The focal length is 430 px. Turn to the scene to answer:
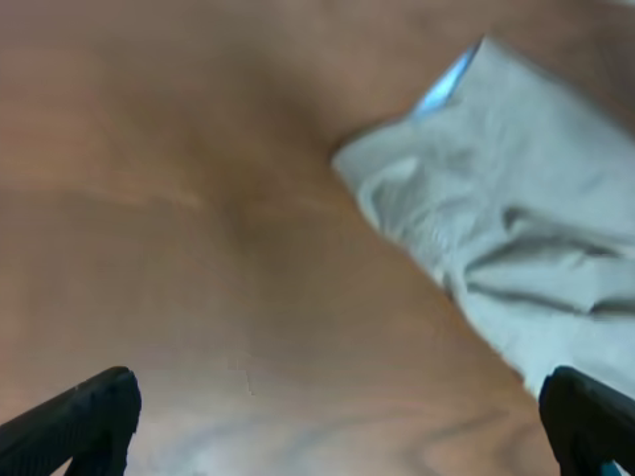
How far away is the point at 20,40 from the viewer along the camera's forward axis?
405 millimetres

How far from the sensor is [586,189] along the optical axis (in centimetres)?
46.9

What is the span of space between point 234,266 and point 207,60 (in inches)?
8.17

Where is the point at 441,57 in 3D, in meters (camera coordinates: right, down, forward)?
(0.139, -0.203, 0.474)

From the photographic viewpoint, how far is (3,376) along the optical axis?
1.139 ft

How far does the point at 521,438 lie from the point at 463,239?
0.200 m

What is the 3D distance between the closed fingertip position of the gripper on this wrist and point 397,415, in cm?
32.7

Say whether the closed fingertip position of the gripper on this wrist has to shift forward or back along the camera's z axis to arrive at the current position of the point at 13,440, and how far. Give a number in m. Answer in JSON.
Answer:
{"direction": "back", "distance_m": 0.031}

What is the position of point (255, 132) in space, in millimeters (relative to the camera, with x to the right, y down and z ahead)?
(-59, -102, 421)

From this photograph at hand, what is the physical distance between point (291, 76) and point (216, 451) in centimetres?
35.6

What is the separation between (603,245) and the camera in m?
0.459

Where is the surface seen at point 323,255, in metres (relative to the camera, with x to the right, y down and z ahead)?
(0.006, 0.017, 0.407)

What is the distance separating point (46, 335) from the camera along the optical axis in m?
0.358

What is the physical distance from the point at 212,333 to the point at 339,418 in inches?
5.29

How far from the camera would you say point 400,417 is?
388mm

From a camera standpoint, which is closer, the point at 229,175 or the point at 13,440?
the point at 13,440

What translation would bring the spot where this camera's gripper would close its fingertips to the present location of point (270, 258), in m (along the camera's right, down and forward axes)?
(-0.047, -0.015, 0.304)

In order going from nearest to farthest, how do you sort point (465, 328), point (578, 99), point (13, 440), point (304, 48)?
point (13, 440) < point (465, 328) < point (304, 48) < point (578, 99)

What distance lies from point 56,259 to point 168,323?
10.7cm

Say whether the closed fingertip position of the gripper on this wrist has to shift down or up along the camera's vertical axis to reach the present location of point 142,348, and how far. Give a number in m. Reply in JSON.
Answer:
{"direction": "down", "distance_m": 0.058}

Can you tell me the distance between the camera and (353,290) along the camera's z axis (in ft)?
1.328

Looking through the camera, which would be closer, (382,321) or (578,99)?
(382,321)

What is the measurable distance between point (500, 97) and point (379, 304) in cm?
27.8

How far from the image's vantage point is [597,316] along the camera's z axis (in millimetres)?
440

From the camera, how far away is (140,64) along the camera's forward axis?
418 mm

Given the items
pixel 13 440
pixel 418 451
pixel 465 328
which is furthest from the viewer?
pixel 465 328

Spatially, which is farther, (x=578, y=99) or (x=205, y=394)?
(x=578, y=99)
